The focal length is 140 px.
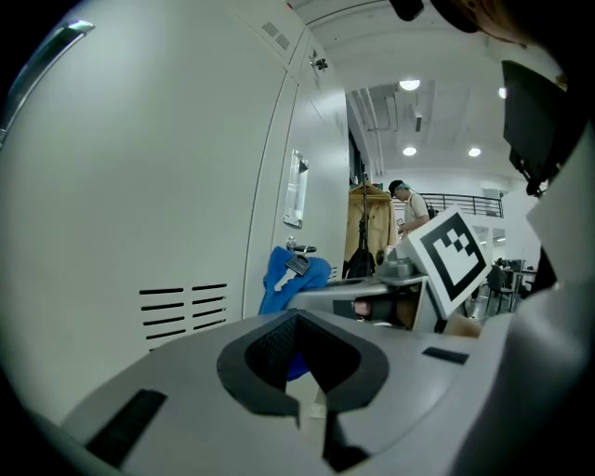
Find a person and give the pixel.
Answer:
(407, 201)

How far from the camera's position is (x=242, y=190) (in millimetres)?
117

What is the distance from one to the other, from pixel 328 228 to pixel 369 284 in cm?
19.1

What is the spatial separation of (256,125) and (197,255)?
0.451 ft

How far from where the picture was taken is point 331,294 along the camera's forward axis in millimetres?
108

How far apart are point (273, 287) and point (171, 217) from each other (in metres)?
0.102

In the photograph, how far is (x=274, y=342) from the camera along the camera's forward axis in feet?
0.246

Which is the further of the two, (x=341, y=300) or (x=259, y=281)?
(x=259, y=281)

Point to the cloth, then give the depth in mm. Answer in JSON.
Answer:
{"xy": [315, 273], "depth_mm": 134}

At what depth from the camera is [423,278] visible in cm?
7.3

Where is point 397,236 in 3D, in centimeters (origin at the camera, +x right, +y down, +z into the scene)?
(92.8, -3.7, 113.1)

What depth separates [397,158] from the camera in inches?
156.36

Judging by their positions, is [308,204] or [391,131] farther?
[391,131]

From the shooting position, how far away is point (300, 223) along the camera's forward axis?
0.651 feet

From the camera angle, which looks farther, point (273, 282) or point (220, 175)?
point (273, 282)

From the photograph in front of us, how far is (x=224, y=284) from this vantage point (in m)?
0.108

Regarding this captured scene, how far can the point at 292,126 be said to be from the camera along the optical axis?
168 millimetres

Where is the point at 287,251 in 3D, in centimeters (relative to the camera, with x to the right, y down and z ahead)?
(-0.9, 1.1, 14.2)

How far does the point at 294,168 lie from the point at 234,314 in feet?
0.608
